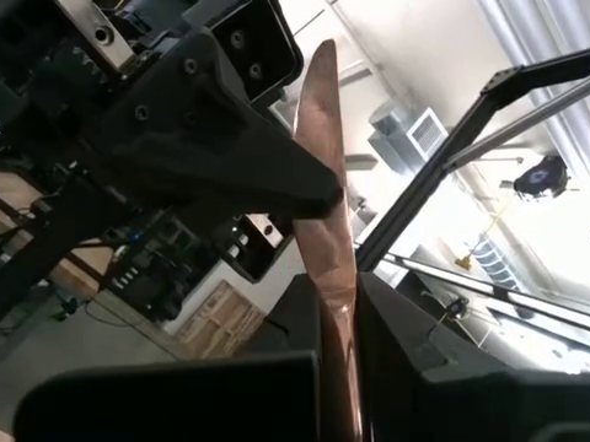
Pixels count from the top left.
1. Range to the point at [316, 405]? Tell me briefly.
That's 0.03 m.
2. what is distance of the point at [331, 265] to the camera
Tell me briefly.
I'd estimate 0.10 m.
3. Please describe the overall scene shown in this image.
The image shows a tilted view of an indoor workspace in which black robotic gripper parts surround a shiny, copper-coloured knife-like utensil. Dark mechanical equipment fills the upper left, and a wooden structure is visible in the background. On the right, a bright ceiling with ductwork and metal framing can be seen.
4. how far the point at [331, 265] from the point at [460, 58]
Tell me briefly.
I get 2.81 m.
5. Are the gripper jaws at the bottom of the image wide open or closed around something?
The jaws at the bottom are closed around an object.
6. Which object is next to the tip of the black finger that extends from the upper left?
A shiny, copper-coloured knife-like utensil is next to the tip of the black finger.
7. Between the point at [400, 335] and the point at [353, 98], which is further from where the shot was taken? Tell me briefly.
The point at [353, 98], it's more distant.
